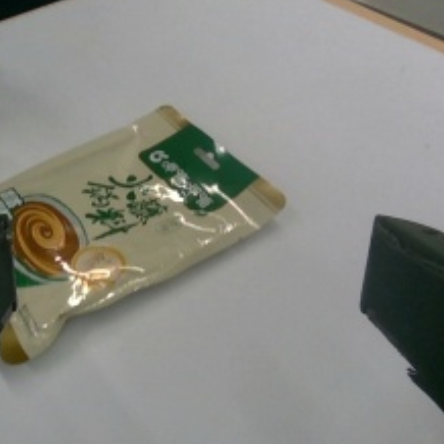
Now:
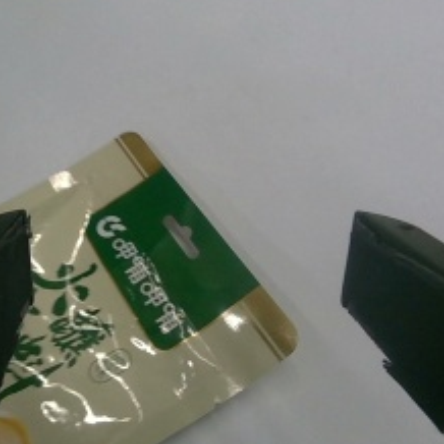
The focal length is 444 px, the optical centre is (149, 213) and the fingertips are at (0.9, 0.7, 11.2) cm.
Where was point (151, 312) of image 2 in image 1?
[191, 198]
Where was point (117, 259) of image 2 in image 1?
[165, 172]
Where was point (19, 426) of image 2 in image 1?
[116, 251]
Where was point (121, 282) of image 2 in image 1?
[170, 183]
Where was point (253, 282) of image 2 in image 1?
[257, 177]
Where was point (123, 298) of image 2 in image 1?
[172, 191]
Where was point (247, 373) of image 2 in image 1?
[257, 221]
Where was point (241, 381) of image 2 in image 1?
[255, 225]
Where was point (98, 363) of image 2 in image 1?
[161, 224]
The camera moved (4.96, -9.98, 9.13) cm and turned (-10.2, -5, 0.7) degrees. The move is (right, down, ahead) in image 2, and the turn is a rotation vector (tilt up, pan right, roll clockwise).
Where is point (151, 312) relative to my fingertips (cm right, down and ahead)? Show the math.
Same point in image 1: (191, 198)
Lens distortion: small
Without the rotation = (191, 198) rotated by (10.2, 5, -0.7) degrees = (231, 116)
Parallax in y = 116 - 312 = -196 px
Pixels from centre = 116 - 213 = -97 px
Depth = (focal length · move down - pixels from centre · move ahead) / parallax = (444 · (-9.98) - (-97) · 9.13) / (-196) = (-4431.12 - (-885.61)) / (-196) = -3545.51 / (-196) = 18.1 cm
Right of the camera = (x - centre x) · depth / focal length = (151 - 149) · 18.1 / 444 = 0.1 cm
Down from the camera = (y - centre y) · depth / focal length = (312 - 213) · 18.1 / 444 = 4.0 cm
From the fingertips = (right, down, depth) - fingertips = (0.1, 4.0, 18.1) - (0.9, 0.7, 11.2) = (-0.8, 3.3, 6.9) cm
Between the fingers? no
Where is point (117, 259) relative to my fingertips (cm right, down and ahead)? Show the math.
Same point in image 1: (165, 172)
Lens distortion: small
Without the rotation = (165, 172) rotated by (10.2, 5, -0.7) degrees = (204, 89)
Parallax in y = 89 - 259 = -170 px
Pixels from centre = 89 - 213 = -124 px
Depth = (focal length · move down - pixels from centre · move ahead) / parallax = (444 · (-9.98) - (-124) · 9.13) / (-170) = (-4431.12 - (-1132.12)) / (-170) = -3299 / (-170) = 19.4 cm
Right of the camera = (x - centre x) · depth / focal length = (117 - 149) · 19.4 / 444 = -1.4 cm
Down from the camera = (y - centre y) · depth / focal length = (259 - 213) · 19.4 / 444 = 2.0 cm
From the fingertips = (right, down, depth) - fingertips = (-1.4, 2.0, 19.4) - (0.9, 0.7, 11.2) = (-2.3, 1.3, 8.2) cm
Between the fingers? no
